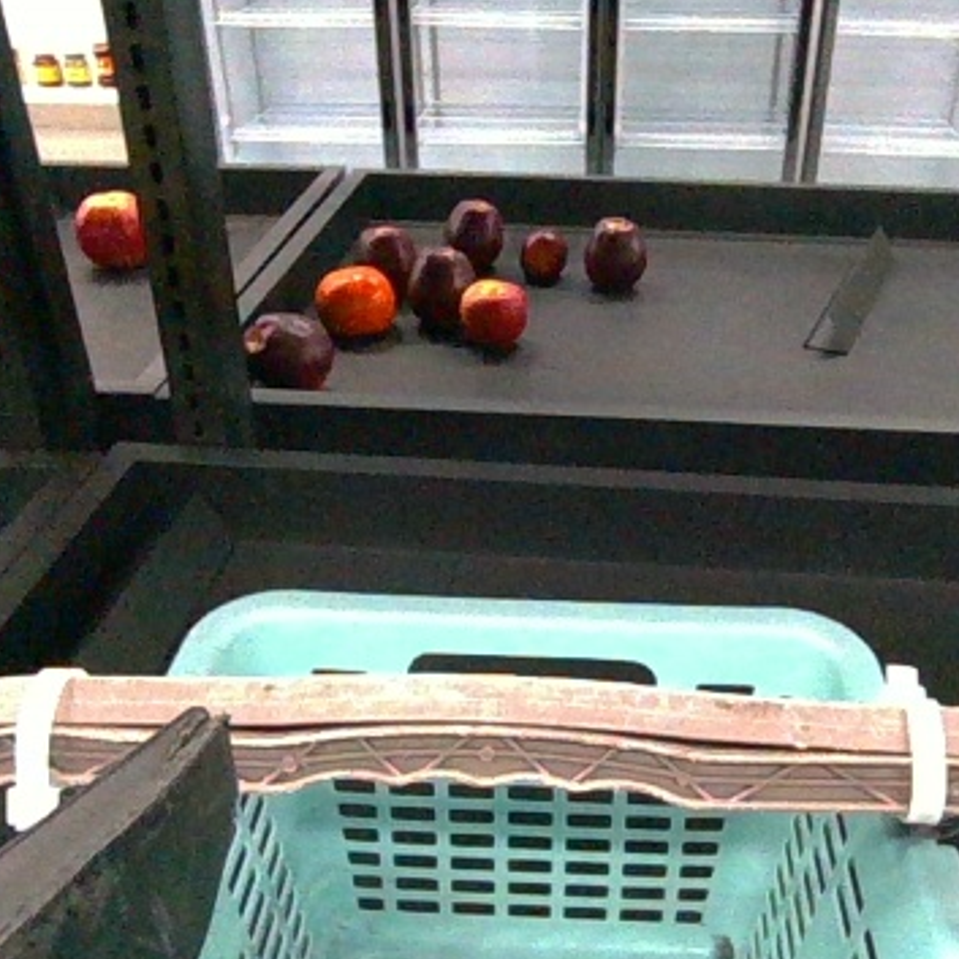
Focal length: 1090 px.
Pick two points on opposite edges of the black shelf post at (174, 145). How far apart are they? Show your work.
Actual span ≈ 5.9 cm
Endpoints: (127, 154), (215, 138)
Span in the image = √((215 − 127)² + (154 − 138)²) = 89 px
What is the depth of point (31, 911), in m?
0.070
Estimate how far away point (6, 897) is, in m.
0.071
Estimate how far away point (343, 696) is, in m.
0.256
